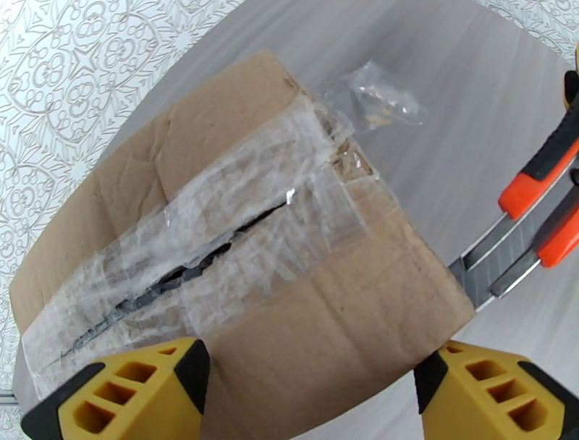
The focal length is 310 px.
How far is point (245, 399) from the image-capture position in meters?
0.083

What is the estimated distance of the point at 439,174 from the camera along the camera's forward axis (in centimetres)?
25.8

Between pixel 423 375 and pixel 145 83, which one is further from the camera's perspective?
pixel 145 83

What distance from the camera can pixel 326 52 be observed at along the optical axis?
1.049 ft

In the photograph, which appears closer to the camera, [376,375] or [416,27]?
[376,375]

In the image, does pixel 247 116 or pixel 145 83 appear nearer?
pixel 247 116

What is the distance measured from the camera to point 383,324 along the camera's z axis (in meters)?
0.082

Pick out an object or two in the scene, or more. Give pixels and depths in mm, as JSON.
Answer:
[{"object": "taped express box", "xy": [290, 239], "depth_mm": 91}]

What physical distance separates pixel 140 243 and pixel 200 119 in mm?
53

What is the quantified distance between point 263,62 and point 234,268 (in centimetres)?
8.4

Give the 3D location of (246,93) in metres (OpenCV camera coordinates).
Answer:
(-0.022, -0.046, 0.113)

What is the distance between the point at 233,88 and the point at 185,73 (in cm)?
30.1

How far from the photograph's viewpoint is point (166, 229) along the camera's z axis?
9.8 cm

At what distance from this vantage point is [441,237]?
24.3 cm

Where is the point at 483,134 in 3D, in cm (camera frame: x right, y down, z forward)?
(18.1, -7.6, 26.1)

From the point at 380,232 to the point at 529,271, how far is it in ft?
0.160

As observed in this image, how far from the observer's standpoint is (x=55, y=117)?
27.0 cm

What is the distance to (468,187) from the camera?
0.250 m
